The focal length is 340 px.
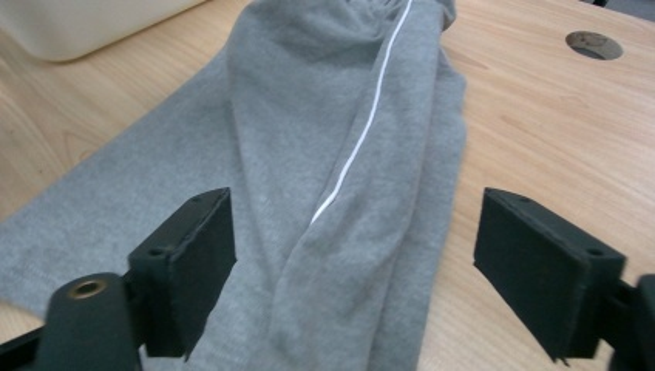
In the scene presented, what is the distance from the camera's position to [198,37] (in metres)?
0.328

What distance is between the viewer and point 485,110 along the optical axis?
0.267 m

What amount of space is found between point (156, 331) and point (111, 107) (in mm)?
264

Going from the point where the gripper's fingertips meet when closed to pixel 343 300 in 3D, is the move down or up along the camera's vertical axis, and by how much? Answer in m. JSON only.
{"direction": "down", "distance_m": 0.048}

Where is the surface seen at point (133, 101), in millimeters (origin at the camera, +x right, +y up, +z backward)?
(-158, 69, -273)

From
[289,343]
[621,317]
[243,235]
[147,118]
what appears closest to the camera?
[621,317]

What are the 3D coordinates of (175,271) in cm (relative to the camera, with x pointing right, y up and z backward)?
(-2.9, -1.6, -6.3)

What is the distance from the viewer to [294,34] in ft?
0.834

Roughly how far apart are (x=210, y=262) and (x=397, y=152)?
0.134 meters

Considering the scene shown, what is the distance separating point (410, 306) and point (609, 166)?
0.610 feet

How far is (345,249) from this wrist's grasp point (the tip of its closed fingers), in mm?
59

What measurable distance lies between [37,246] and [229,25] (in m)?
0.259

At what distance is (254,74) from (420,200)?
6.11 inches

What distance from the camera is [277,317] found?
15.6 centimetres

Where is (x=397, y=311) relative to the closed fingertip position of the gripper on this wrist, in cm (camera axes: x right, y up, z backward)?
(2.7, -5.6, -5.4)

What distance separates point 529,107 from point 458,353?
0.206m

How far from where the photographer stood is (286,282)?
163 mm

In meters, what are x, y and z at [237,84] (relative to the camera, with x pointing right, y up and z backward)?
(-0.069, 0.078, -0.258)

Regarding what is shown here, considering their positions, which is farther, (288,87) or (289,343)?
(288,87)

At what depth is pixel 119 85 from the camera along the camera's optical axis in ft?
0.937

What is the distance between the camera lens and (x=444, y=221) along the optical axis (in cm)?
20.0

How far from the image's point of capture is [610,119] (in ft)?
0.860

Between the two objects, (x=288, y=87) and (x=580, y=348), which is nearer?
(x=580, y=348)

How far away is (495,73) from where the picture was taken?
296 mm

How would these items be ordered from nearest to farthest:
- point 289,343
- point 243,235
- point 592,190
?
point 289,343
point 243,235
point 592,190

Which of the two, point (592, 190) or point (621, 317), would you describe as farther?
point (592, 190)

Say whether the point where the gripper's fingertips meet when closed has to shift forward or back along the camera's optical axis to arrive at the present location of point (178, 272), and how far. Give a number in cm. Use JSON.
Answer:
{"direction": "back", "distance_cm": 4.8}
